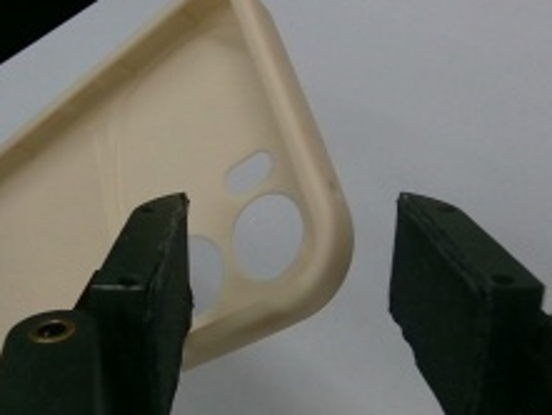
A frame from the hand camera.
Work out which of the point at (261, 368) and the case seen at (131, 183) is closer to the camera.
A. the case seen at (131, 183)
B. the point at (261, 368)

A.

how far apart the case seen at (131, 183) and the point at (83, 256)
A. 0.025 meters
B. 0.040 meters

A.

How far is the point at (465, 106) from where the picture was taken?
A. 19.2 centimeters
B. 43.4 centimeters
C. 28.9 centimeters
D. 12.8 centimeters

C.

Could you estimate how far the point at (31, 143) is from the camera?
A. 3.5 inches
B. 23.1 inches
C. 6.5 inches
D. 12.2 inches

C.

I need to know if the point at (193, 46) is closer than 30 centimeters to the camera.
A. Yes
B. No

A.

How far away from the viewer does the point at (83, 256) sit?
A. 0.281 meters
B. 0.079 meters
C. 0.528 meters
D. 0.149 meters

D.

